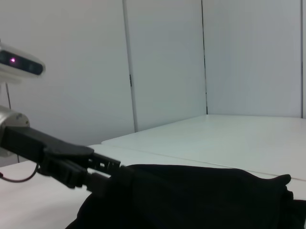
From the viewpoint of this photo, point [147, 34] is 42.9 inches away.
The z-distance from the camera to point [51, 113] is 36.0 inches.
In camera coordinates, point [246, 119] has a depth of 43.8 inches.
